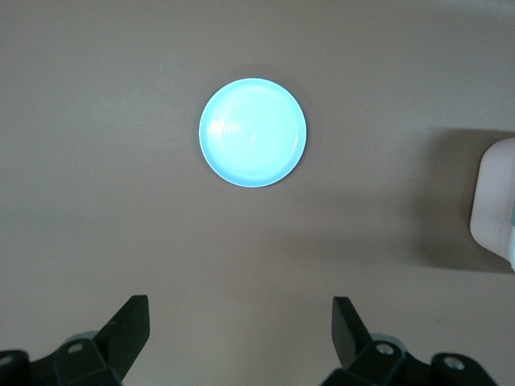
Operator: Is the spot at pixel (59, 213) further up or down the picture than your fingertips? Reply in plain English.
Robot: In the picture, the spot at pixel (59, 213) appears further up.
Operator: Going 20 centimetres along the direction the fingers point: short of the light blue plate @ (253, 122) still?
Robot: yes
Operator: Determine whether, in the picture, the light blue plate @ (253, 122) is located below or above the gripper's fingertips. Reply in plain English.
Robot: In the picture, the light blue plate @ (253, 122) is above the gripper's fingertips.
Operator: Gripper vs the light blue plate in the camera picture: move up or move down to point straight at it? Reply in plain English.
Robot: Direction: up.
